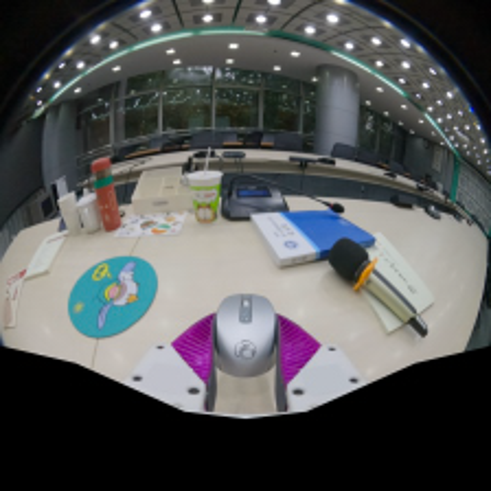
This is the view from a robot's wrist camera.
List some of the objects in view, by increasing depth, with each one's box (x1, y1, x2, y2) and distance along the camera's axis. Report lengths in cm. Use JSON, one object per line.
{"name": "teal round mouse pad", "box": [68, 256, 158, 338], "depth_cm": 29.2}
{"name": "black microphone", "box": [329, 239, 427, 338], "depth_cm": 31.6}
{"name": "red bottle", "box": [92, 158, 121, 232], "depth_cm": 38.9}
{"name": "white bottle", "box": [77, 193, 101, 232], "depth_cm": 41.6}
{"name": "blue and white box", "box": [250, 210, 375, 267], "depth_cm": 43.5}
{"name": "green and white cup", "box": [186, 171, 224, 224], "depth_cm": 44.7}
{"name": "sticker sheet", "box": [114, 213, 186, 237], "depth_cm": 51.6}
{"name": "beige box", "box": [132, 167, 193, 215], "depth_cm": 58.5}

